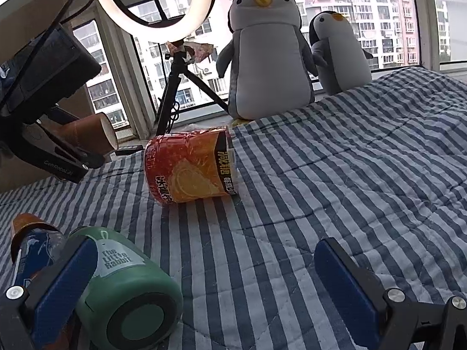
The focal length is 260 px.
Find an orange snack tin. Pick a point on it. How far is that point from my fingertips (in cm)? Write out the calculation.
Where the fingertips would meet: pixel (206, 234), depth ~ 12.9 cm
Orange snack tin: pixel (185, 165), depth ~ 27.4 cm
Forward = object depth - fingertip depth = 27.4 - 12.9 = 14.5 cm
Right of the fingertips ~ -2.1 cm
Down from the fingertips ~ -3.3 cm
Distance = sqrt(forward**2 + right**2 + down**2) = sqrt(14.5**2 + (-2.1)**2 + (-3.3)**2) = 15.0 cm
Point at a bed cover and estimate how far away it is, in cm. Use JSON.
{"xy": [417, 168], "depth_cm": 23.5}
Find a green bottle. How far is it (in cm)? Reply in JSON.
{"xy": [129, 306], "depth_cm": 14.1}
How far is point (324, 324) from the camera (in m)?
0.144
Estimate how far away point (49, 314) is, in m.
0.063
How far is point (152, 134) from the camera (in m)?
0.602
